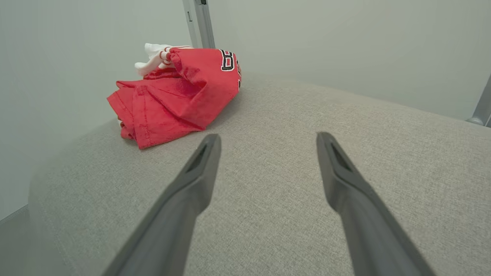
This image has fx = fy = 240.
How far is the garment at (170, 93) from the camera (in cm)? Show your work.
Real size ~ 21.0 cm
Endpoints: (116, 112), (240, 71)
Apparent size = sqrt((240 - 116)**2 + (112 - 71)**2) = 131 px
Depth = focal length * real size / apparent size = 240 * 21.0 / 131 = 38.5 cm
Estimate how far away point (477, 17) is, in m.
0.506
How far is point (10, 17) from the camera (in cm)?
53.0
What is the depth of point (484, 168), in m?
0.270
